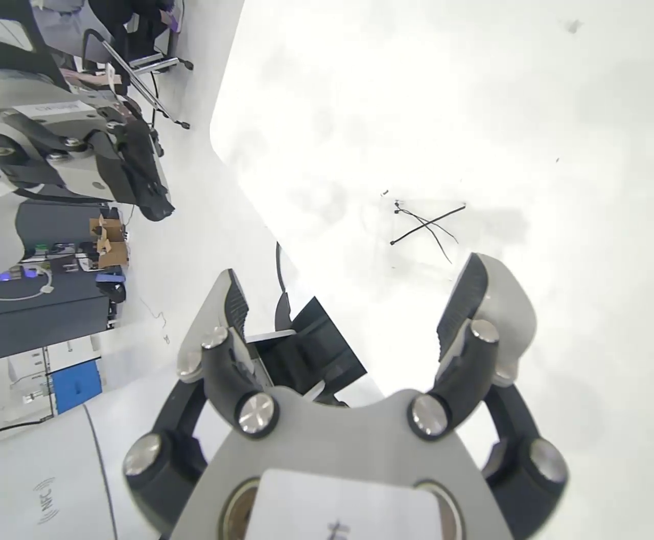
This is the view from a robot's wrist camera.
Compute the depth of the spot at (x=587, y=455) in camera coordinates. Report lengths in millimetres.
209mm.
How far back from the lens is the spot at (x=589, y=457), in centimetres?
The depth is 20.9cm.
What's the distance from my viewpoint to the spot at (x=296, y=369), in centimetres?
I'd say 73.2cm.
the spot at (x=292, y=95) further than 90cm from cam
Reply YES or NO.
NO
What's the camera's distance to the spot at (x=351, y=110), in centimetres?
It's about 32.2cm away.
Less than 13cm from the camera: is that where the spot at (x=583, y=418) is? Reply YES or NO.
NO
